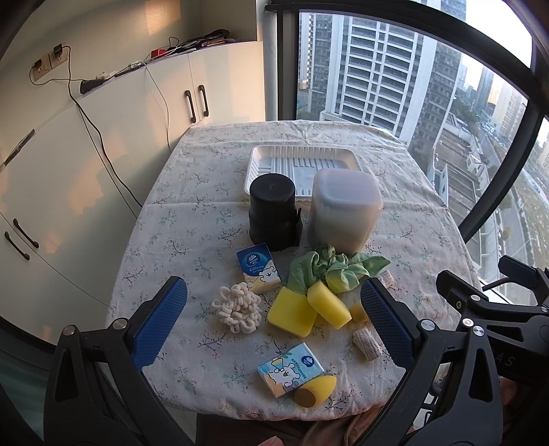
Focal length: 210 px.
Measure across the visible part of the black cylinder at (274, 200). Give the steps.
Physical size ≈ 13.6 cm
Endpoints: (273, 172), (276, 251)
Size in pixels = sqrt((276 - 273)^2 + (251 - 172)^2) = 79 px
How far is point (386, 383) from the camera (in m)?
0.209
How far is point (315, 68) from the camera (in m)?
0.897
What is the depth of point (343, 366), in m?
0.242
